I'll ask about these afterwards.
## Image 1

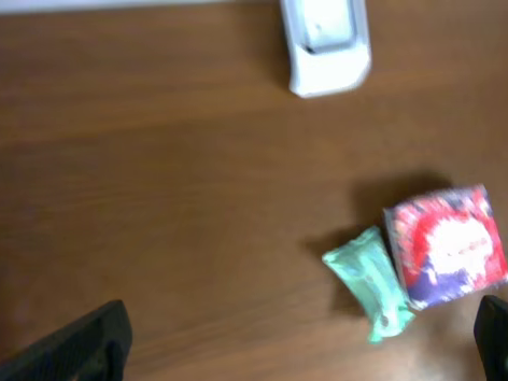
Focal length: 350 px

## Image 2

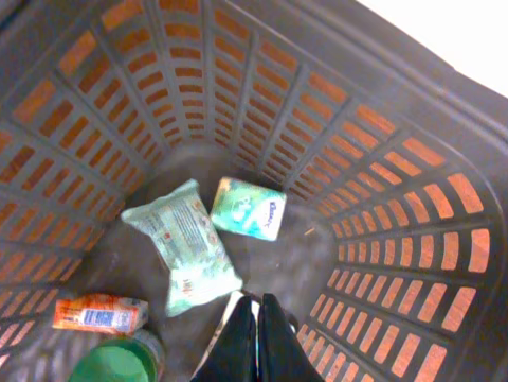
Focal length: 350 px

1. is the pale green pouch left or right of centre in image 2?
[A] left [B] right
A
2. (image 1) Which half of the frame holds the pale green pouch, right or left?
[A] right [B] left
A
